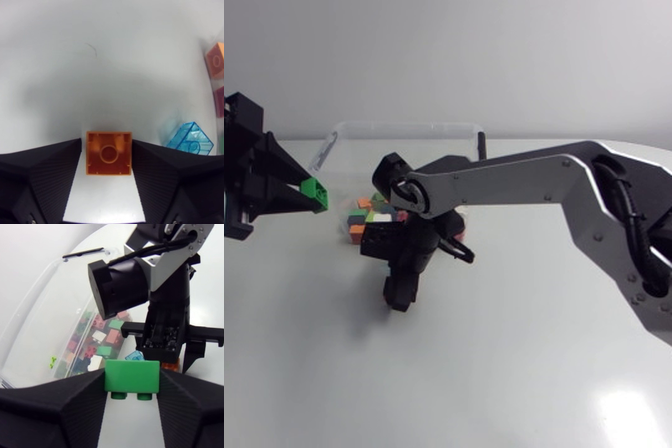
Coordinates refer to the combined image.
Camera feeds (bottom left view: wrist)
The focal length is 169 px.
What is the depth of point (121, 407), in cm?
29.8
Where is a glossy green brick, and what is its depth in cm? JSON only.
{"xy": [132, 376], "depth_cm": 9.4}
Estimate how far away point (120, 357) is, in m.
0.361
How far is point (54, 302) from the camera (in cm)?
35.9
